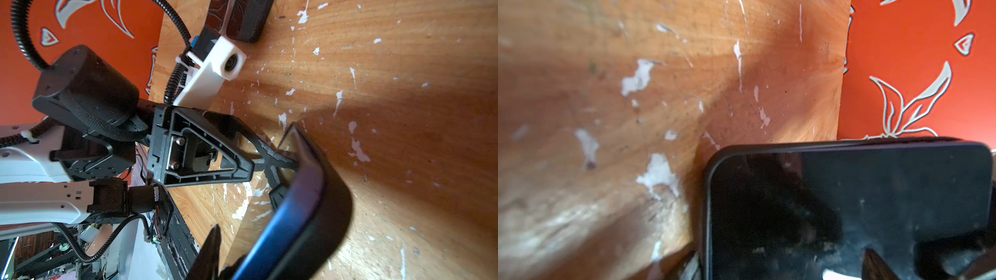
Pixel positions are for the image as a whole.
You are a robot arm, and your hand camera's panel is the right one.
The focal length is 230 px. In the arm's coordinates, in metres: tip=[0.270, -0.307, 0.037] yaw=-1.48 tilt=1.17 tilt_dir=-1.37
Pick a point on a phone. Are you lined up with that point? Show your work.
Phone: pixel (834, 211)
Spot straight below the gripper: (766, 260)
Offset right in the image ≈ 0.021 m
Offset up in the image ≈ 0.015 m
Image right, in the arm's axes = (cos(yaw), sin(yaw)) = (cos(-1.48), sin(-1.48)) = (0.091, -0.996)
Image up, in the arm's axes = (-sin(yaw), cos(yaw)) = (0.996, 0.091)
Move = offset right × image right + offset up × image up = 0.021 × (0.091, -0.996) + 0.015 × (0.996, 0.091) = (0.017, -0.020) m
Target = tip + move = (0.270, -0.307) + (0.017, -0.020) = (0.287, -0.327) m
Distance to move = √(0.017² + (-0.020)²) = 0.026 m
Lined up (within 0.02 m)? 0.026 ≥ 0.02, so no
